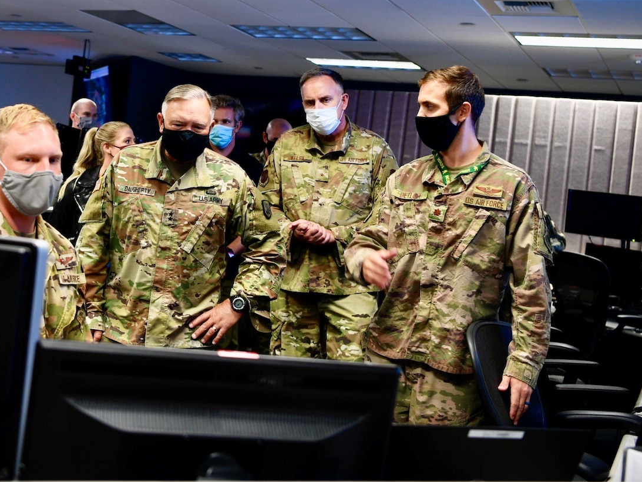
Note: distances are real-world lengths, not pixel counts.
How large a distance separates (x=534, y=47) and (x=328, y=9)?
2.02 m

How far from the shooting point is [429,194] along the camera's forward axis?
2.37m

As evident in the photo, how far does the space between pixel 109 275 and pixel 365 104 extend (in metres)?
7.93

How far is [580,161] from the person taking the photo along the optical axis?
8.82 m

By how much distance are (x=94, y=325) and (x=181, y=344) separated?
28 centimetres

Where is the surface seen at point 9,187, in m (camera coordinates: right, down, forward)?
(-0.69, -0.12, 1.67)

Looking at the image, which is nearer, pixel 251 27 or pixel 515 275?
pixel 515 275

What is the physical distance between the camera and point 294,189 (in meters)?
3.32

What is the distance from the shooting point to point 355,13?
654cm

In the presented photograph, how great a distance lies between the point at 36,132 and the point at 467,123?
1.32m

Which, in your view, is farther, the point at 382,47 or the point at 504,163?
the point at 382,47

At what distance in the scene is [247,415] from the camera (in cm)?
102

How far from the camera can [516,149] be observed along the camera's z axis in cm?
911

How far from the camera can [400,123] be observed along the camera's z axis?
389 inches

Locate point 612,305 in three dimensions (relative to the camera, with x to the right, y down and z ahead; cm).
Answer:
(216, 48, 555)

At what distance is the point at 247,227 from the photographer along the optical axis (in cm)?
261

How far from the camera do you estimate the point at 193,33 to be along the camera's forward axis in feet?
27.9

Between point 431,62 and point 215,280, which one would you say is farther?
point 431,62

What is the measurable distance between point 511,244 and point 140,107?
9.88 m

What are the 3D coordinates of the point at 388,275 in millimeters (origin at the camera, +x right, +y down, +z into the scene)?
(184, 94, 2045)

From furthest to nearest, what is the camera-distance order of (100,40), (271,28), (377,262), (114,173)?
(100,40) → (271,28) → (114,173) → (377,262)

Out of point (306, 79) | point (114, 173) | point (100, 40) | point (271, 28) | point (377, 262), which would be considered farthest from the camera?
point (100, 40)

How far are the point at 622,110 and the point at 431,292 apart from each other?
23.9ft
